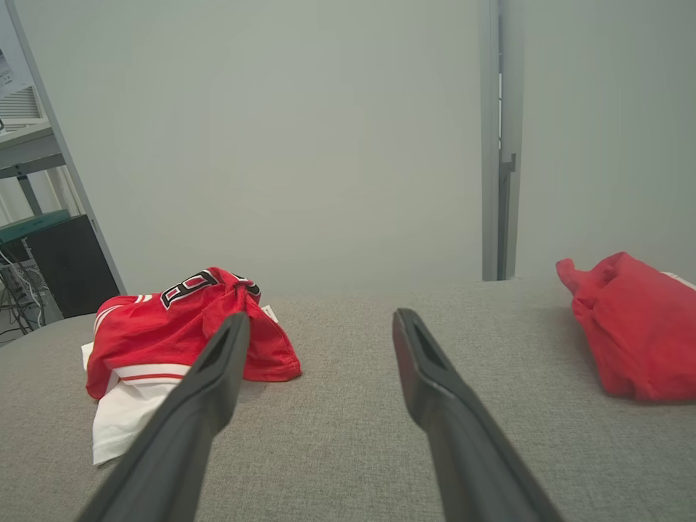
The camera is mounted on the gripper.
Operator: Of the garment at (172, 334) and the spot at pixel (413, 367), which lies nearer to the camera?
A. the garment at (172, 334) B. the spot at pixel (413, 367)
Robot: B. the spot at pixel (413, 367)
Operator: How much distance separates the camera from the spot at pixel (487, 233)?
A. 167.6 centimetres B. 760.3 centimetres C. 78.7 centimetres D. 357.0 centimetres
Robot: C. 78.7 centimetres
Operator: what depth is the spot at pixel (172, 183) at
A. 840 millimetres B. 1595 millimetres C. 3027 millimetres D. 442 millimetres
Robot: A. 840 millimetres
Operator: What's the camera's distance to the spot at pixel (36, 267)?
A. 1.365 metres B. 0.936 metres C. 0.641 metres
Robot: A. 1.365 metres
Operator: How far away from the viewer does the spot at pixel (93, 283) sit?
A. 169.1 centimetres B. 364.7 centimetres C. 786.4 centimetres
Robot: A. 169.1 centimetres
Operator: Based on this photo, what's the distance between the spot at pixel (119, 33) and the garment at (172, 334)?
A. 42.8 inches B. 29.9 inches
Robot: B. 29.9 inches
